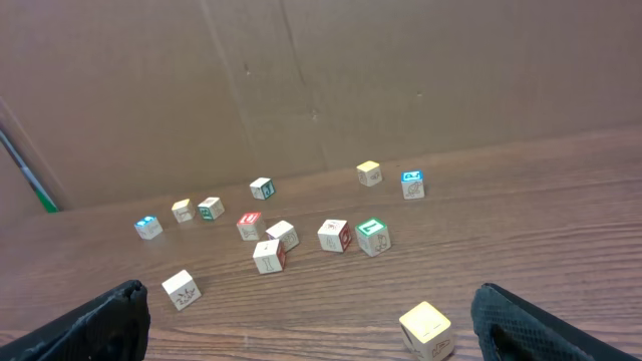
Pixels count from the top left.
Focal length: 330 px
1. How much distance separates the camera from the pale cube seen at [179, 286]?
About 15.3 inches
2. After going 22 inches forward, am I still short of the blue-faced cube seen at [411, 176]?
No
3. Can you tell how far the green-marked cube seen at [373, 236] is from the camera?
About 15.0 inches
4. Would lining up on the blue-faced cube seen at [411, 176] mean heading right?
Yes
5. Must the end effector translate rightward to align with the pale cube seen at [179, 286]?
No
6. Is the green-marked cube seen at [373, 236] leftward or rightward of the gripper?
Right
